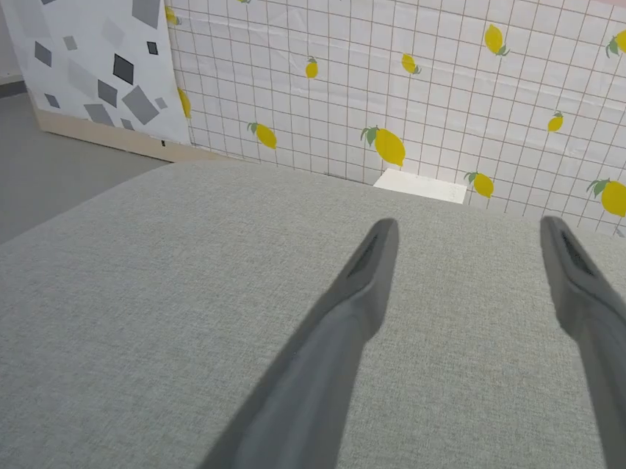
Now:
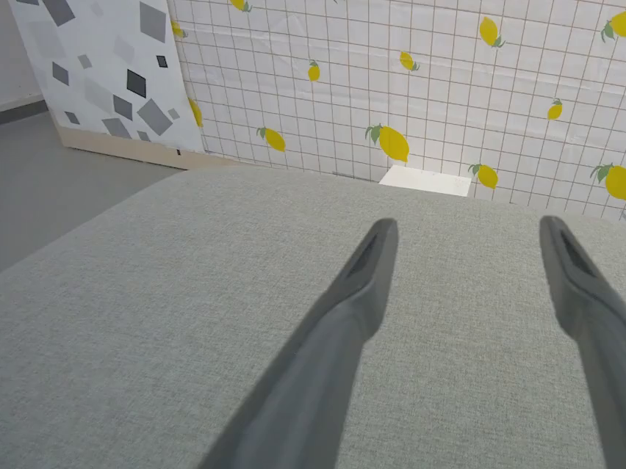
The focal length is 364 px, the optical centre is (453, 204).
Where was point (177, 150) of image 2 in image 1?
[162, 141]
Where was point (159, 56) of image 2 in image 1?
[150, 43]
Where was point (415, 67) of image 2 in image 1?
[417, 70]
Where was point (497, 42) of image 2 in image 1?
[502, 50]
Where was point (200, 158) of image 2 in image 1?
[186, 151]
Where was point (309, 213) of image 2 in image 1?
[308, 215]
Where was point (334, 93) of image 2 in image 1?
[331, 92]
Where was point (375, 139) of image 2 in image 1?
[371, 140]
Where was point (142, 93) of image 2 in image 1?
[128, 80]
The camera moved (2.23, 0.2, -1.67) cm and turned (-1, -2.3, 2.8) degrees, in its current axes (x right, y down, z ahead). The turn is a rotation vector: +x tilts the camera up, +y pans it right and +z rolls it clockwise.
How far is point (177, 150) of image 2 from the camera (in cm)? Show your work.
Match in image 1: (162, 141)
Lens distortion: too large to triangulate
Estimated depth ≈ 98.1 cm
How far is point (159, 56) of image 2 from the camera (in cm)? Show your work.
Match in image 1: (150, 43)
Lens distortion: too large to triangulate
Estimated depth ≈ 84.9 cm
